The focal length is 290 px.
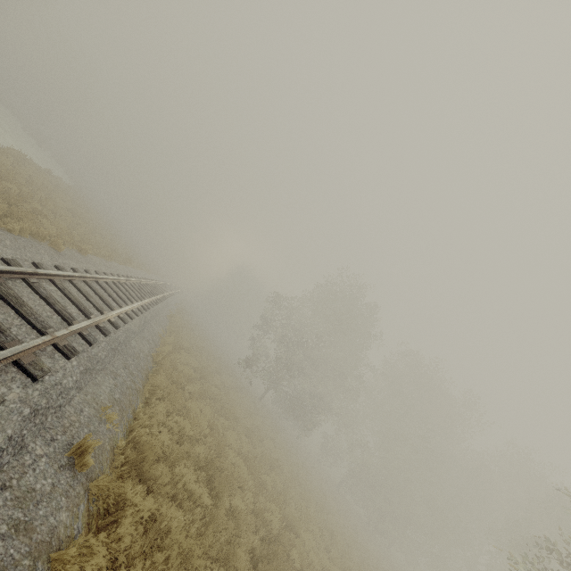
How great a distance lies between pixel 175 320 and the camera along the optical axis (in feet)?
69.9

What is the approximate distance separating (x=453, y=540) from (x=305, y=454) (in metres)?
15.0

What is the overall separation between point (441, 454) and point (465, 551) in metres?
11.6

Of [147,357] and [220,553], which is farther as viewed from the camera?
[147,357]

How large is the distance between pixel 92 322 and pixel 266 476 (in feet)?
31.7

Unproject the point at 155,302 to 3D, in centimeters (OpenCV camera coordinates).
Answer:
(-871, 117, 1916)

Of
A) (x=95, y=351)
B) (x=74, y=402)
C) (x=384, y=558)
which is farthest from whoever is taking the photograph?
(x=384, y=558)

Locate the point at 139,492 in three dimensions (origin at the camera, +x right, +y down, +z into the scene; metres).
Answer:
(-2.28, 3.22, 4.46)

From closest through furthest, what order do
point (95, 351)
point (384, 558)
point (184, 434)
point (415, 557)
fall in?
1. point (95, 351)
2. point (184, 434)
3. point (384, 558)
4. point (415, 557)

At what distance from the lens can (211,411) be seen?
493 inches

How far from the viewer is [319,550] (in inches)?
447

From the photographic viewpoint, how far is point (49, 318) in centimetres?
581

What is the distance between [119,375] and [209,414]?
18.1 feet

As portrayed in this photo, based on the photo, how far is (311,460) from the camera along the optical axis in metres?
33.4

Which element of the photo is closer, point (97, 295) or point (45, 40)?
point (97, 295)

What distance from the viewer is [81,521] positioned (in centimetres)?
357

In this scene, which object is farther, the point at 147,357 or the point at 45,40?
the point at 45,40

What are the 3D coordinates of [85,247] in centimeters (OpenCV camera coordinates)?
(-924, -175, 1316)

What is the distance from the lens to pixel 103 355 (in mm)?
6758

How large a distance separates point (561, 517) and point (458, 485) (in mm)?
11226
